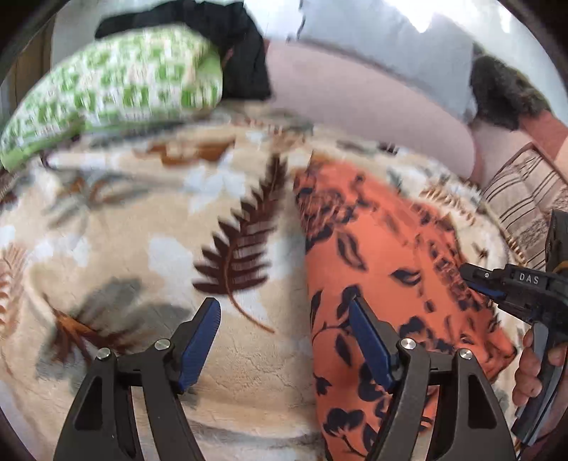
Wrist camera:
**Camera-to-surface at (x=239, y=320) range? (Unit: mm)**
153 mm

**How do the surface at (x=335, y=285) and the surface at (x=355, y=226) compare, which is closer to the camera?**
the surface at (x=335, y=285)

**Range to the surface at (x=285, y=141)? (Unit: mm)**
325 mm

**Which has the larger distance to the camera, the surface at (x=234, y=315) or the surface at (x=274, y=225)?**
the surface at (x=274, y=225)

